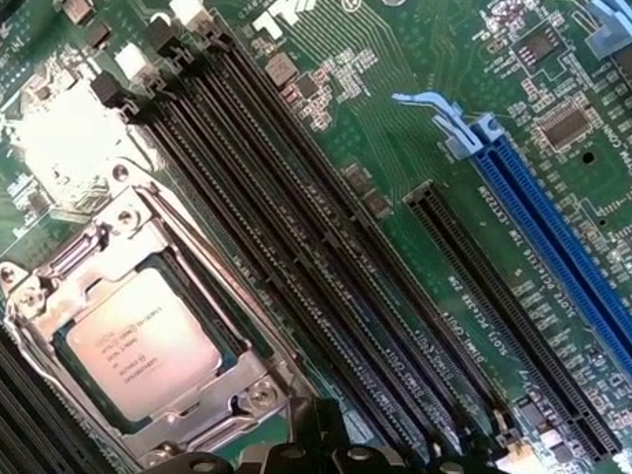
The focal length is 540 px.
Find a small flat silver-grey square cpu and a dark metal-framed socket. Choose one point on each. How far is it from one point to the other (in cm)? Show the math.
Small flat silver-grey square cpu: pixel (138, 349), depth: about 17.1 cm
Dark metal-framed socket: pixel (32, 300), depth: about 17.8 cm
Difference in the image plane: about 4.0 cm
Depth difference = 17.8 - 17.1 = 0.7 cm
Distance = sqrt(difference in the image plane^2 + depth difference^2) = sqrt(4.0^2 + 0.7^2) = 4.1 cm
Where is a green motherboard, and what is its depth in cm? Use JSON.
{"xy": [433, 37], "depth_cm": 14.1}
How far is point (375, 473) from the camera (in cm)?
10.4
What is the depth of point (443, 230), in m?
0.144
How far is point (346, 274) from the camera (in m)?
0.155
